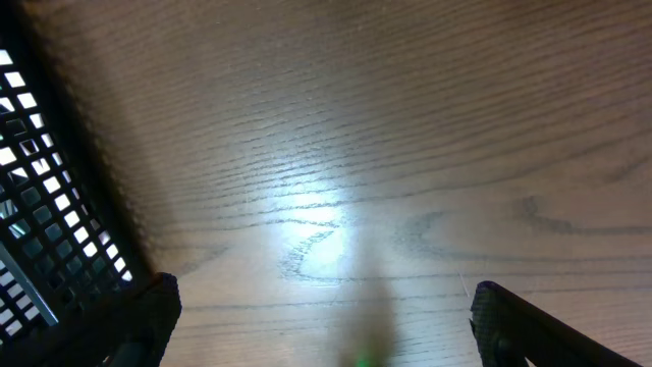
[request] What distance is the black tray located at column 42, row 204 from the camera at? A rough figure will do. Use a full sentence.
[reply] In camera coordinates, the black tray located at column 42, row 204 has a depth of 19 centimetres.
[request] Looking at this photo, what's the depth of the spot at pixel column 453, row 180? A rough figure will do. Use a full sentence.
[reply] From the viewpoint of this photo, the spot at pixel column 453, row 180 is 21 centimetres away.
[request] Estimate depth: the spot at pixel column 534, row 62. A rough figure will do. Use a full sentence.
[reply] The spot at pixel column 534, row 62 sits 18 centimetres from the camera.
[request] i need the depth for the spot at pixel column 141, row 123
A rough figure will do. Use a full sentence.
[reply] The distance from the camera to the spot at pixel column 141, row 123 is 22 centimetres.
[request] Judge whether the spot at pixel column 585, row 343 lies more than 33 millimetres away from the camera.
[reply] yes
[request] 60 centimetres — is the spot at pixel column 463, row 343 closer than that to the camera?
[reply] yes
